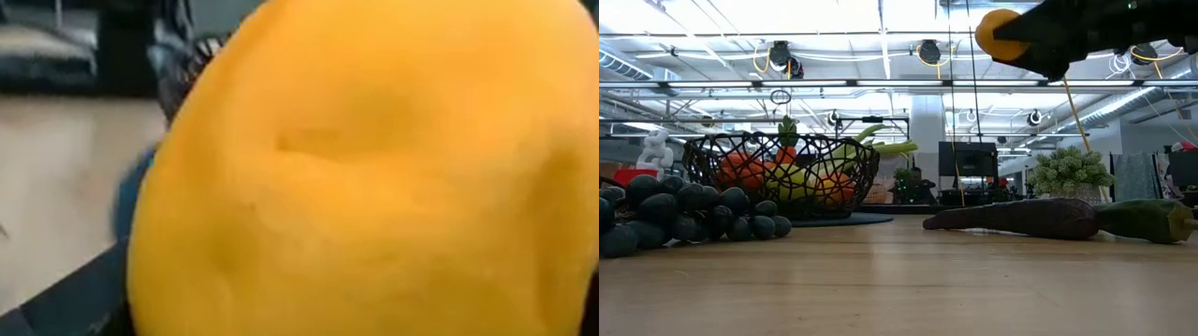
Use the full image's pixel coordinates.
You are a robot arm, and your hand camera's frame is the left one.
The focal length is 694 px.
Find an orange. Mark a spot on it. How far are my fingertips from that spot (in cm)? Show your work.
Where the fingertips would meet: at (343, 245), depth ≈ 10.9 cm
Orange: at (371, 211), depth ≈ 6.9 cm
Ahead = object depth - fingertip depth = 6.9 - 10.9 = -4.0 cm
Right of the fingertips ≈ -0.1 cm
Down from the fingertips ≈ -1.0 cm
Straight-line distance = √(ahead² + right² + down²) = √((-4.0)² + (-0.1)² + (-1.0)²) = 4.1 cm
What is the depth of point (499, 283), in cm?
7.0
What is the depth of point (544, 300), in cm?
7.3
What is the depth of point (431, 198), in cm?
6.9
